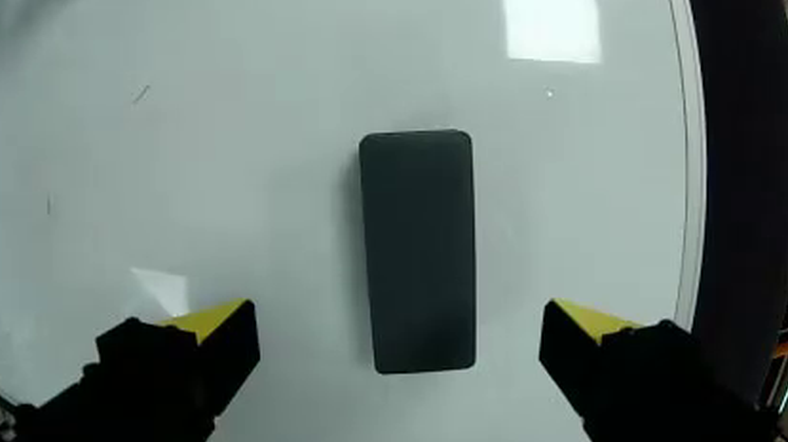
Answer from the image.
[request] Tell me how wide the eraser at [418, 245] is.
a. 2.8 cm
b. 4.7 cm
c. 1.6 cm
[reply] b.
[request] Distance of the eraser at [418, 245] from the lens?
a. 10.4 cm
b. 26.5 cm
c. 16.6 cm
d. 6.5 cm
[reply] c.
